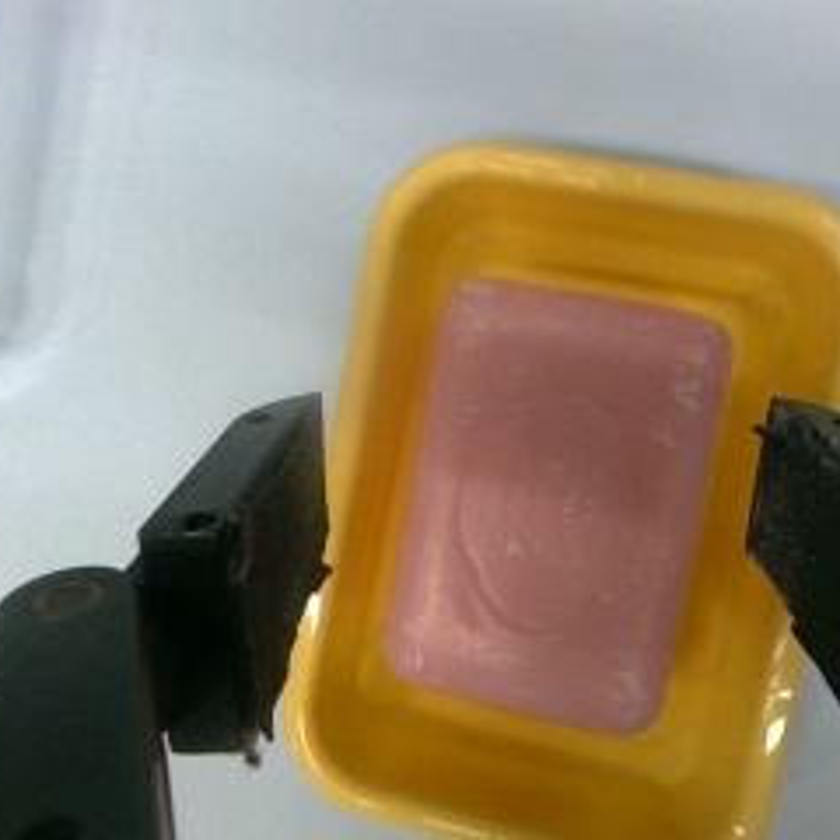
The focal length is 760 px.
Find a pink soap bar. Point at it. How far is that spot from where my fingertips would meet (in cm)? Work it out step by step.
Where the fingertips would meet: at (524, 463), depth ≈ 11.2 cm
Pink soap bar: at (582, 376), depth ≈ 13.2 cm
Forward = object depth - fingertip depth = 13.2 - 11.2 = 2.0 cm
Right of the fingertips ≈ 1.2 cm
Down from the fingertips ≈ -1.4 cm
Distance = sqrt(forward^2 + right^2 + down^2) = sqrt(2.0^2 + 1.2^2 + (-1.4)^2) = 2.7 cm
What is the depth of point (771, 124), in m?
0.166
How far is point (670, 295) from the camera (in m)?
0.160
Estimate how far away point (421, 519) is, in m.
0.139
